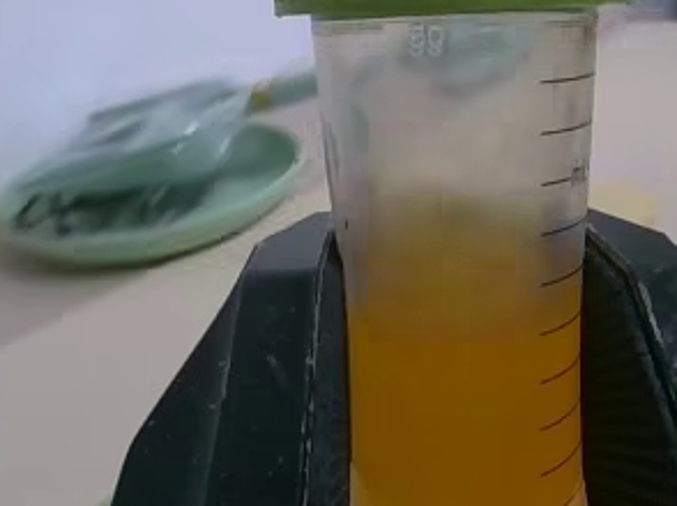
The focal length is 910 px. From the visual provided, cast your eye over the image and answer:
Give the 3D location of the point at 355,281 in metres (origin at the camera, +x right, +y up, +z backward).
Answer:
(0.002, -0.003, -0.086)

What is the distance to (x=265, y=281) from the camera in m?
0.083

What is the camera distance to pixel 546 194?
0.078m

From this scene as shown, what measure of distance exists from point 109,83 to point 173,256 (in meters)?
0.221

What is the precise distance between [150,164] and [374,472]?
0.462m

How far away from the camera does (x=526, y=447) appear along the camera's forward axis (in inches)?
3.36

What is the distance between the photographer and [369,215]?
82 millimetres

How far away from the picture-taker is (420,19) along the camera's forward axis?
0.232 feet

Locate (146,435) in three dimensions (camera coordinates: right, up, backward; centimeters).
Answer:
(-1.4, -1.3, -6.9)

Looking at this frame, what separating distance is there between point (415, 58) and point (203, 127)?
1.574 feet

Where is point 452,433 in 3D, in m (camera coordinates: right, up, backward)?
(0.010, -0.016, -0.085)

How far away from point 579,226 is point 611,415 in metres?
0.017

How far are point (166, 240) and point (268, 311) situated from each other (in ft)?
1.465

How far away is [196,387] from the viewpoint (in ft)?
0.235

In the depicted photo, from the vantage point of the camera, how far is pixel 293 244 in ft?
0.296

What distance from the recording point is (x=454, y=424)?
84 mm

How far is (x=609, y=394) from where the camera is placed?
7.9cm

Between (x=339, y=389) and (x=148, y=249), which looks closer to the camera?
(x=339, y=389)
